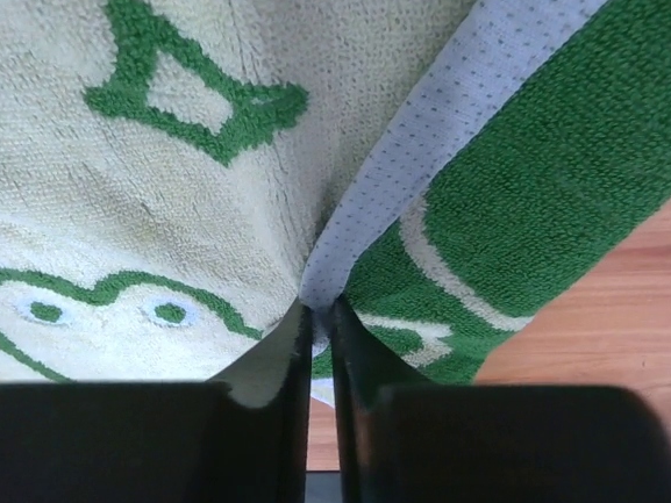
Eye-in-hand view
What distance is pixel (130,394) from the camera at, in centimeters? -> 3.4 cm.
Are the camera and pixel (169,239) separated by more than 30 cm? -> No.
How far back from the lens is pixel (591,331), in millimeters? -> 169 mm.
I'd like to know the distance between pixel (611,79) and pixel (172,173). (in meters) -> 0.095 m.
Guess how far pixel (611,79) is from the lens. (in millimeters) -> 85 mm.
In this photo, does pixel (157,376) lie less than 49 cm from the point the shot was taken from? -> Yes.
